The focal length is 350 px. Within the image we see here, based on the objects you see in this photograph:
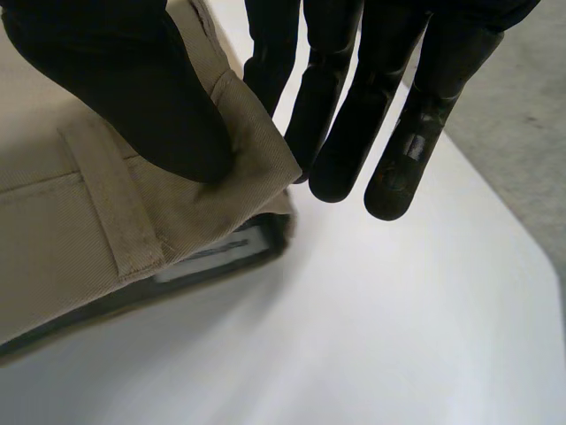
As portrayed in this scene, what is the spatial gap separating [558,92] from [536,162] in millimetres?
108

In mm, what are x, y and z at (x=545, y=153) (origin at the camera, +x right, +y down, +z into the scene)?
(423, -89, 549)

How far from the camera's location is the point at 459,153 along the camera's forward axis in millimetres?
591

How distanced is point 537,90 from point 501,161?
118 mm

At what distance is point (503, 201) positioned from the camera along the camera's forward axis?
61.0cm

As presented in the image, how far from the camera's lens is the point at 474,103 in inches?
22.63

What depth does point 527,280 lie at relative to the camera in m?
0.506

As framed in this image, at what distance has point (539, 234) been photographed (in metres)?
0.599

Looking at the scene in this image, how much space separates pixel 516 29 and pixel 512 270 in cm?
35.3

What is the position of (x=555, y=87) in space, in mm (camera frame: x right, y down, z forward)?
(409, -181, 511)

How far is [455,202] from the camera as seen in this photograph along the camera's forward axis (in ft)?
1.646

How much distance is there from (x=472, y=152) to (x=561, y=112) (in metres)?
0.130

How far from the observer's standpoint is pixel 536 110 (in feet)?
1.752

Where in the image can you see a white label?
(217, 257)

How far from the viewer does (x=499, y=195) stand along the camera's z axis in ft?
2.001
